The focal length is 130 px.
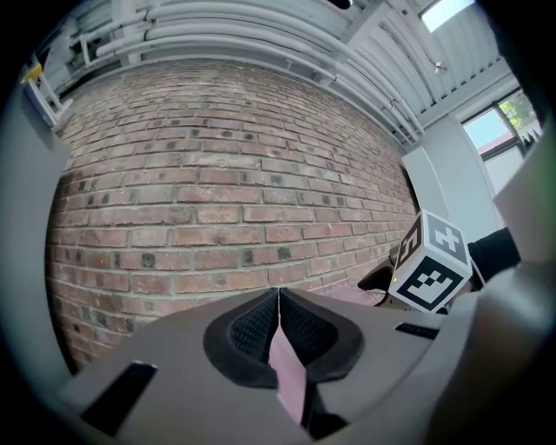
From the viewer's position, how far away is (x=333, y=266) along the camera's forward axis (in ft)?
1.40

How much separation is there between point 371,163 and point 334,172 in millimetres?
459

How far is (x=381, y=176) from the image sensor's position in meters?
0.76

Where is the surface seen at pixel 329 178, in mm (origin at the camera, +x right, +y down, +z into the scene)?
(218, -190, 521)

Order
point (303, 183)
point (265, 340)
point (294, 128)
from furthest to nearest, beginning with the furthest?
point (294, 128), point (303, 183), point (265, 340)

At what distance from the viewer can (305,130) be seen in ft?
1.81

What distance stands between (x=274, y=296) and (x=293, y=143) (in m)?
0.56

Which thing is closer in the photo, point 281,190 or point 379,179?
point 281,190

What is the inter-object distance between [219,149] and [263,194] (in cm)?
21.1

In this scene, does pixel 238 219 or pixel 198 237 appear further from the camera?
pixel 238 219

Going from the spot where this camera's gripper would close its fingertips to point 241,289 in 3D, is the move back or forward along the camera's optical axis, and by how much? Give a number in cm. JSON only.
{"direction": "forward", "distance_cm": 20.0}

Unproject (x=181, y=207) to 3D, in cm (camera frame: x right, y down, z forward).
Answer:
(-25.6, -4.2, 29.9)

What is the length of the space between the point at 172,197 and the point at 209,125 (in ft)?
0.99

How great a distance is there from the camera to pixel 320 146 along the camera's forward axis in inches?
21.93

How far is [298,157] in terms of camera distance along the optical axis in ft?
1.58

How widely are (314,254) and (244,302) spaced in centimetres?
36.3

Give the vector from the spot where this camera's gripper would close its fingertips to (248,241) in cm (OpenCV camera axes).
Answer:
(-8.7, -0.5, 23.4)

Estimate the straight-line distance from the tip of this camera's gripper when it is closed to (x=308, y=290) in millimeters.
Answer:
309

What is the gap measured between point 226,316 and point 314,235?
39.4 centimetres

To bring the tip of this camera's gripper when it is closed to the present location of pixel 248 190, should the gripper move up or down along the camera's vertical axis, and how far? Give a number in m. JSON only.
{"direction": "up", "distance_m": 0.150}

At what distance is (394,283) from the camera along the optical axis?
10.5cm

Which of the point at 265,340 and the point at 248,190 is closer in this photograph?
the point at 265,340

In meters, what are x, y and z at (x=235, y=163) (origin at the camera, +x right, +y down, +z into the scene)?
(-0.134, -0.188, 0.383)

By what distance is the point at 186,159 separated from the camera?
32.8 cm

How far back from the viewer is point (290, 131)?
1.674 ft

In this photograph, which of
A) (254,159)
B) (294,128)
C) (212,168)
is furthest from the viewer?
(294,128)

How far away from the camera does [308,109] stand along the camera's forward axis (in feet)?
2.08
